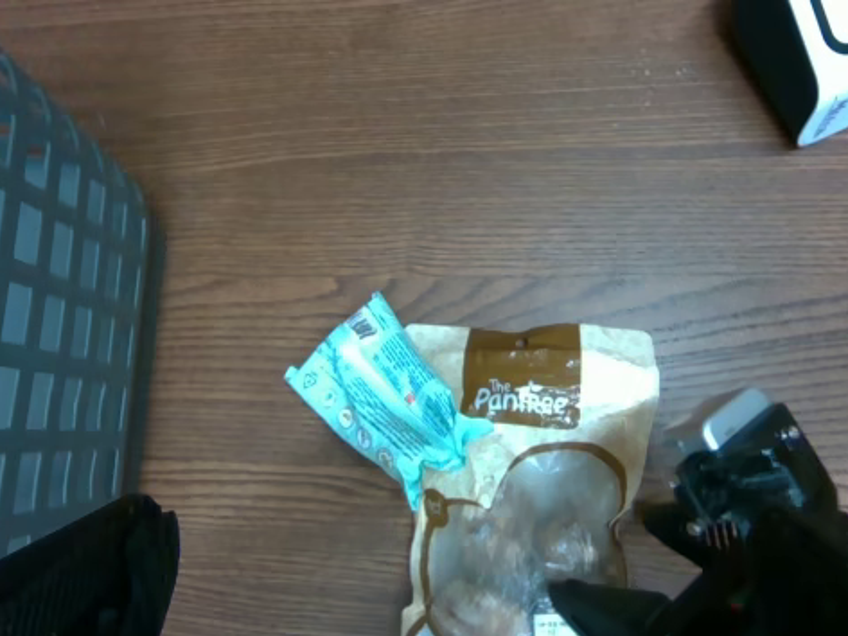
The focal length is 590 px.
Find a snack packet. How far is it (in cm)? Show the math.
Position in the image: (518, 514)
Opposite edges: (423, 484), (637, 488)
Apparent size = √((637 − 423)² + (488 − 484)²) = 214 px
True size ≈ 12.2 cm
Depth = focal length × true size ÷ apparent size = 590 × 12.2 ÷ 214 = 33.6 cm
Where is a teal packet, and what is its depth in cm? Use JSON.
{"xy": [365, 379], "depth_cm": 33.7}
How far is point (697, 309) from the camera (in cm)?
36.4
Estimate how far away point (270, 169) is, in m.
0.410
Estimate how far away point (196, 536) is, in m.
0.366
